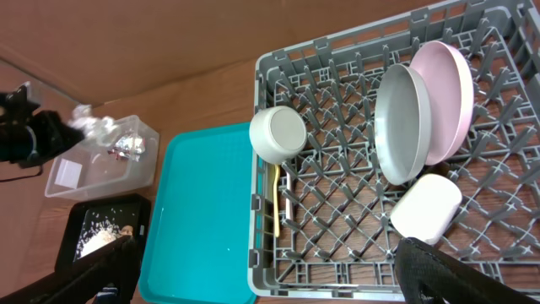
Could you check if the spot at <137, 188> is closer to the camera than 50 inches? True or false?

true

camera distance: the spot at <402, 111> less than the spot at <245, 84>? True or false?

true

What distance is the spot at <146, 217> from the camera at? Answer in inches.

27.3 inches

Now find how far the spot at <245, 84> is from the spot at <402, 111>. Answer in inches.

17.2 inches

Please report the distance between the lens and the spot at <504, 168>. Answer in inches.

17.0 inches

